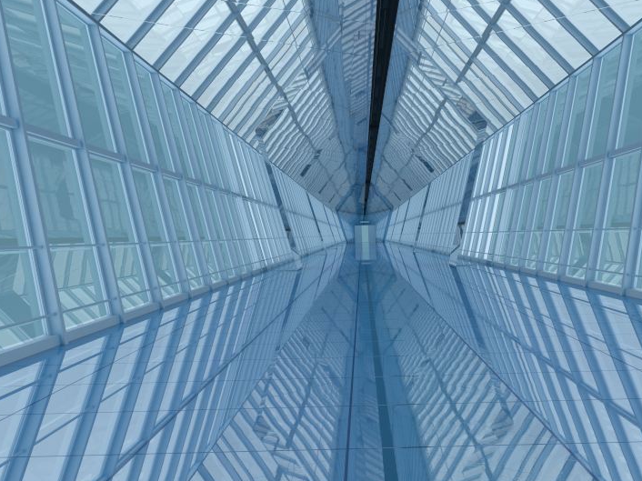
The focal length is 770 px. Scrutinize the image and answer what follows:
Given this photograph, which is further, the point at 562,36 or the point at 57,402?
the point at 562,36

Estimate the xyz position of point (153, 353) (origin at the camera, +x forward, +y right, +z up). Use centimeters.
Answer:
(765, -150, -95)

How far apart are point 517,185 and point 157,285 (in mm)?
13109

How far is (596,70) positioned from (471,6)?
24.8 feet

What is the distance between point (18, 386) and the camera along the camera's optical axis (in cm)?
615

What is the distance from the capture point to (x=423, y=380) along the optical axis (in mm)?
5834

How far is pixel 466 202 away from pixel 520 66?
34.2 feet

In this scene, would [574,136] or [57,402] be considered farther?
[574,136]

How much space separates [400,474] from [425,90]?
41.3 ft

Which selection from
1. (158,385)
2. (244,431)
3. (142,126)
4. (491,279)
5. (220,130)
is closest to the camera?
(244,431)

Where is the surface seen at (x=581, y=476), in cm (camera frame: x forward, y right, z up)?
(357, 106, -91)

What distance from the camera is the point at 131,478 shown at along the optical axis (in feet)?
12.4

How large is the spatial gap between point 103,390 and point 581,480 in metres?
3.46

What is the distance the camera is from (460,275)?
19.2m

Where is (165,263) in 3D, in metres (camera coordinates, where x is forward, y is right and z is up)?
(26.17, -4.96, -0.63)

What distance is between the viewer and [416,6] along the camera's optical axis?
9.02m

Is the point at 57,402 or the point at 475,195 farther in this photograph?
the point at 475,195

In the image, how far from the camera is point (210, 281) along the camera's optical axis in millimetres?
16463

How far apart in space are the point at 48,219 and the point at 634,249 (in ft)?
71.4

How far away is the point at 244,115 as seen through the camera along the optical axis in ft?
70.7

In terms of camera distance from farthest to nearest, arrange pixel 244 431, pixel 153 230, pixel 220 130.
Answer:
1. pixel 153 230
2. pixel 220 130
3. pixel 244 431

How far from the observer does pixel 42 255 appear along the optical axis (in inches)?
335

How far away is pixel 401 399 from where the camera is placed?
5.22 m
